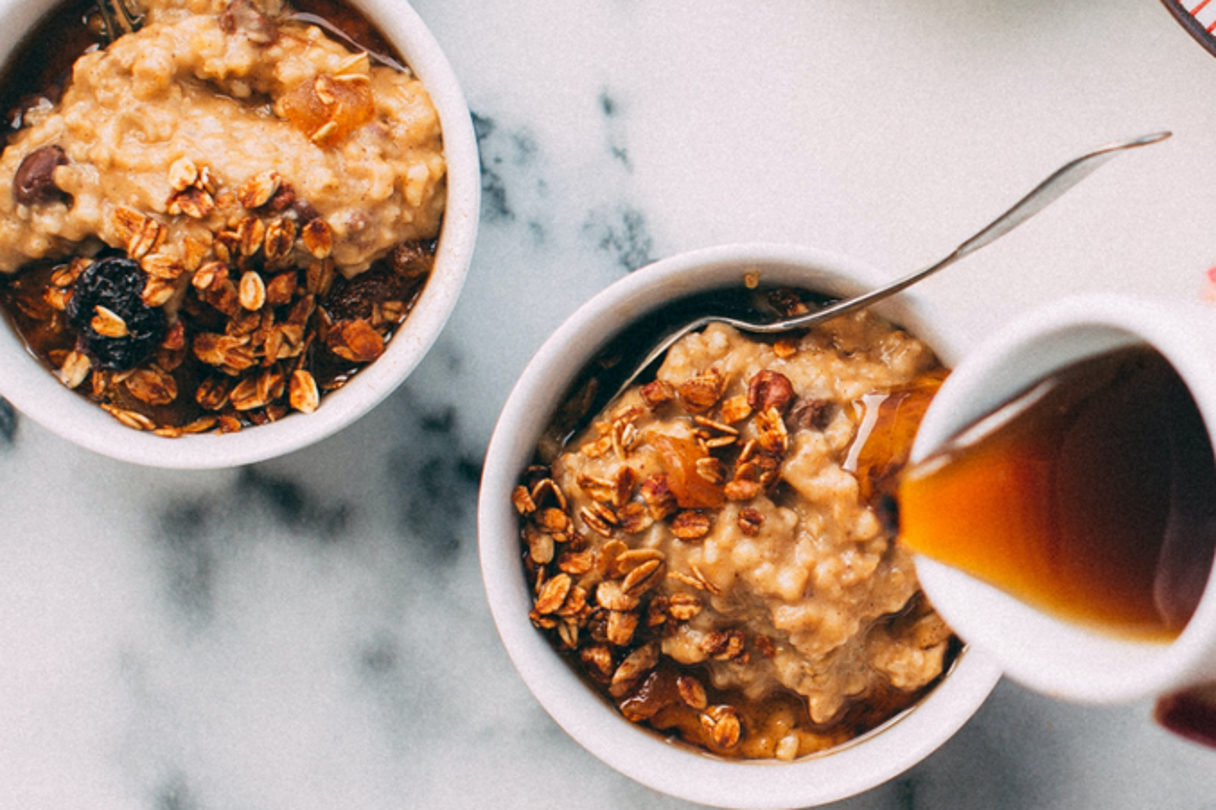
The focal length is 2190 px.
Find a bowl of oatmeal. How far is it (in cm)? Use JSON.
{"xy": [196, 193], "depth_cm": 38.6}
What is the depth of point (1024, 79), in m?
0.458
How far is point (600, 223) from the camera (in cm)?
46.0
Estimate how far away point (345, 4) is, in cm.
41.3
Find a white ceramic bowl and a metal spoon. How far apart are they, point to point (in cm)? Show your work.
White ceramic bowl: at (559, 674), depth ≈ 39.9 cm
Metal spoon: at (751, 306), depth ≈ 41.2 cm
Difference in the image plane ≈ 7.6 cm
Depth difference = 41.2 - 39.9 = 1.3 cm
Distance = sqrt(difference in the image plane^2 + depth difference^2) = sqrt(7.6^2 + 1.3^2) = 7.7 cm
